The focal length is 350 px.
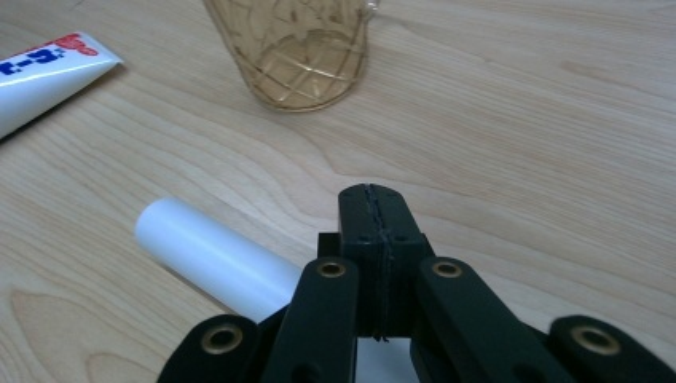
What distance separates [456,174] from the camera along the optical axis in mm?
154

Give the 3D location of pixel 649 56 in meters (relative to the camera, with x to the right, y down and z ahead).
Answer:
(0.154, -0.066, 0.170)

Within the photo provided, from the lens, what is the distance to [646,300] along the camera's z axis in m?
0.119

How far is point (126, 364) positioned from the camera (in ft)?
0.441

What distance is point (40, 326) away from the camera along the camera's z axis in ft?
0.485

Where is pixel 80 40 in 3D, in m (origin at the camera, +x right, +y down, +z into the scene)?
(-0.171, -0.100, 0.229)

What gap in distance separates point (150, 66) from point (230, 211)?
134 millimetres

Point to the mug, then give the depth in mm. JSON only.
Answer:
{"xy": [298, 51], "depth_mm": 156}

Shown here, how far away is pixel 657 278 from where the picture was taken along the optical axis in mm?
121

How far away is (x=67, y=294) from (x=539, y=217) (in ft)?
0.674

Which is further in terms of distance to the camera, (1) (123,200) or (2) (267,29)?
(1) (123,200)

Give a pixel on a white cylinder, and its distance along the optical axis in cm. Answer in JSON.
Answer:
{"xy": [216, 259], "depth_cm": 13.2}

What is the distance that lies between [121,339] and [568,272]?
17.6 cm

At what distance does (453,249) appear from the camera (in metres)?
0.138

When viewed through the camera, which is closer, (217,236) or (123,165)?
(217,236)

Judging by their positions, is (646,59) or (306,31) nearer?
(306,31)

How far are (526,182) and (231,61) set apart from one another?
0.592 ft

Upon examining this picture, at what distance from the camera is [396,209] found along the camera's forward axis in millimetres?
91

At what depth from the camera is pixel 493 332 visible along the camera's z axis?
0.053 meters
